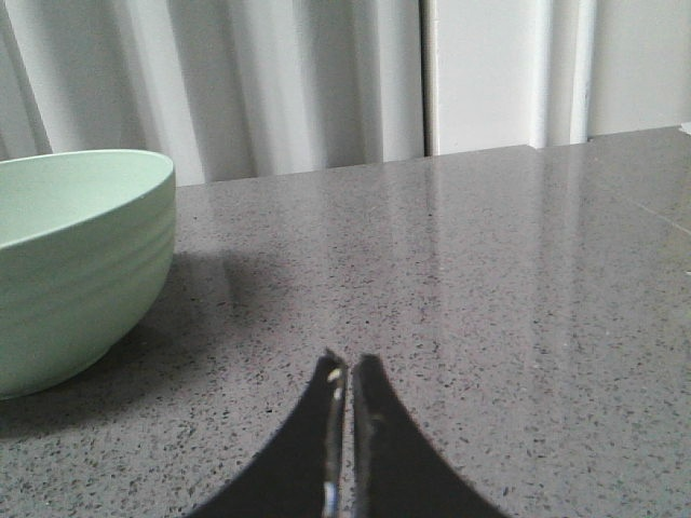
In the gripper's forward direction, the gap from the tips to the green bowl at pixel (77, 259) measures 11.1cm.
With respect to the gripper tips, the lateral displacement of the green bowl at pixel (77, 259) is 11.3cm to the left.
